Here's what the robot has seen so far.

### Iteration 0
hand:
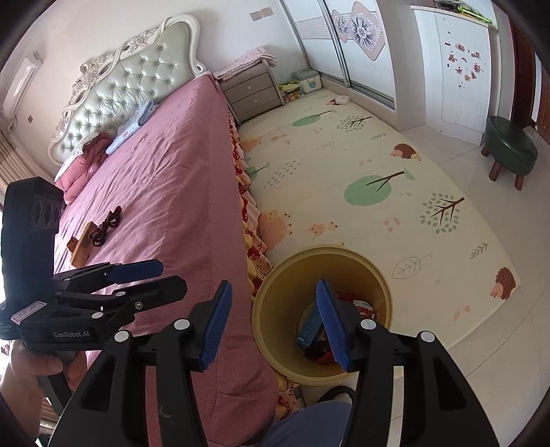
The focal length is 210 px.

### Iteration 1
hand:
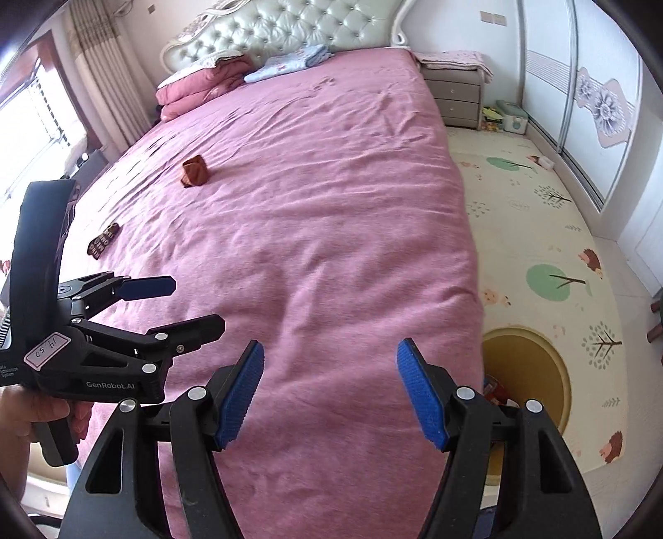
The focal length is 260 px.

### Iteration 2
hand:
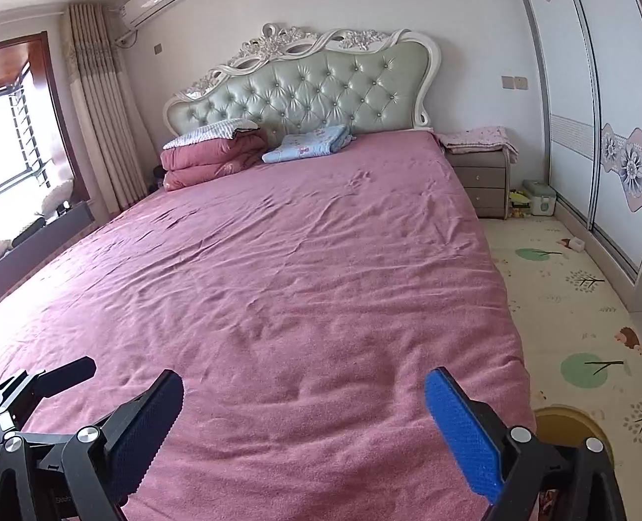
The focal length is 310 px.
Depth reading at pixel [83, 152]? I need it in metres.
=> 1.766m
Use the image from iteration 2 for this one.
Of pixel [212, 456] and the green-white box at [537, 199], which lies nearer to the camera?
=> pixel [212, 456]
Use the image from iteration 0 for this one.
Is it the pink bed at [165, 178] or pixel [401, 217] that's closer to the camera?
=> the pink bed at [165, 178]
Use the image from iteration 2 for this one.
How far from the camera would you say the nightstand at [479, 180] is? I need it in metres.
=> 1.624m
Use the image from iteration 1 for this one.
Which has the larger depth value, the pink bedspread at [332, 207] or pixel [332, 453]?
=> the pink bedspread at [332, 207]
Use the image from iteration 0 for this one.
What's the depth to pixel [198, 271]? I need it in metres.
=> 0.304m
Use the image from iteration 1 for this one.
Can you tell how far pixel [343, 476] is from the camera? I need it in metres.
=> 0.120m
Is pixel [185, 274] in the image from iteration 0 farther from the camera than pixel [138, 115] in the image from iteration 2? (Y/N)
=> N
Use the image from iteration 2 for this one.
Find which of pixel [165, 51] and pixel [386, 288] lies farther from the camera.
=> pixel [165, 51]
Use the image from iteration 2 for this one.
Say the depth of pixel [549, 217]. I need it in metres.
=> 1.622m
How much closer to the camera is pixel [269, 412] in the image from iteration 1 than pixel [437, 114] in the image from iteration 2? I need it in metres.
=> 1.651m
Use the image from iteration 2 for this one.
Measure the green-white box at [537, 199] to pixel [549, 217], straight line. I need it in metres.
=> 0.154m
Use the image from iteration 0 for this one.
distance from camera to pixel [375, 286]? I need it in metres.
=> 0.396m
